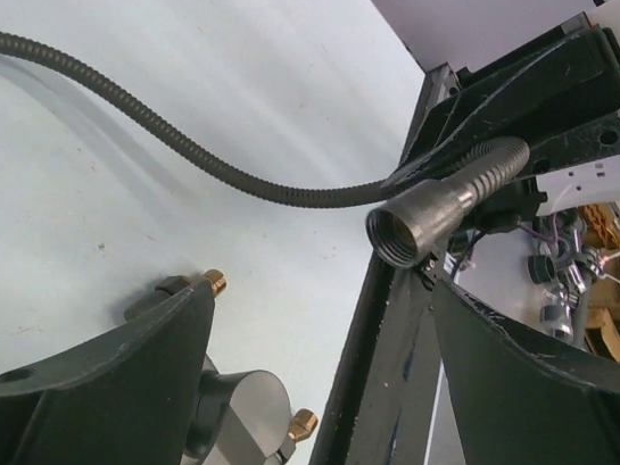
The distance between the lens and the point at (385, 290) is 52.0 centimetres.
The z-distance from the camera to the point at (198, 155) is 33.0 centimetres.
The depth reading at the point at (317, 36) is 54.2 centimetres.
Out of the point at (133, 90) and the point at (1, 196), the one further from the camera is the point at (133, 90).
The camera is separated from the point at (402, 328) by 52.0 centimetres.
